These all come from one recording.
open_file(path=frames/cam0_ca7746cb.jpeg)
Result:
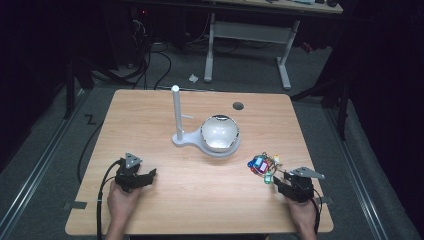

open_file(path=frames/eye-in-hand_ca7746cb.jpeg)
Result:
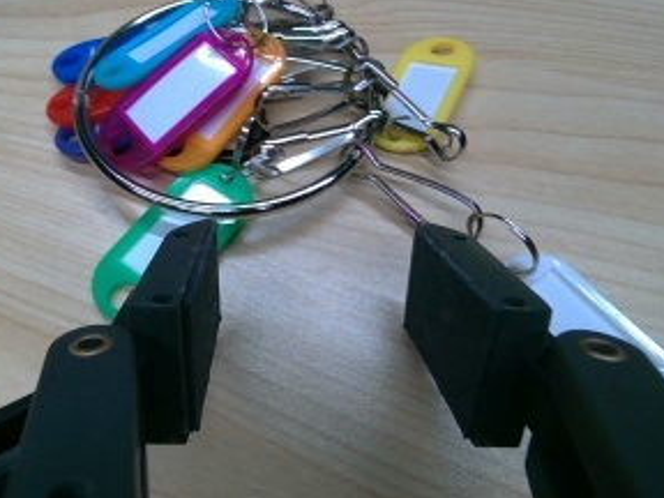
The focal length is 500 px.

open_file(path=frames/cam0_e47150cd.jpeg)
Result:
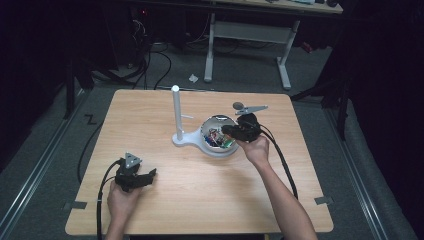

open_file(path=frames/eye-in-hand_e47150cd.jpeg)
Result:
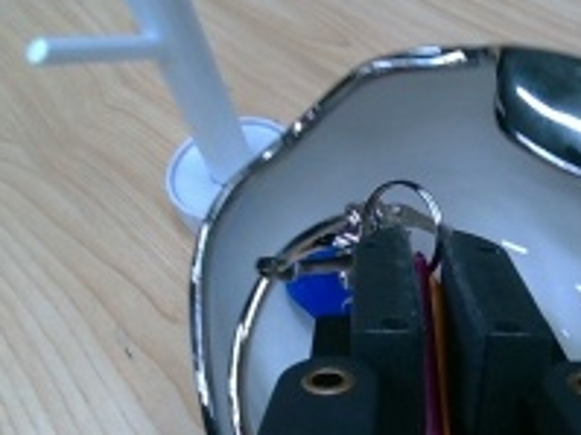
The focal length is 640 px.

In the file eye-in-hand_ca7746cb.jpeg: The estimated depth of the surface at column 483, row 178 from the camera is 139mm.
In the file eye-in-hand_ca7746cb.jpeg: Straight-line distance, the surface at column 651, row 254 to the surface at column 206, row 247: 109mm.
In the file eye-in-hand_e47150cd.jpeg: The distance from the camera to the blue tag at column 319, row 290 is 186mm.
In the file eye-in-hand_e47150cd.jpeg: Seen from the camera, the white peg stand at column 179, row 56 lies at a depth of 222mm.
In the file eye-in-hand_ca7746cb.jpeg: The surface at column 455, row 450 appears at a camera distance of 105mm.
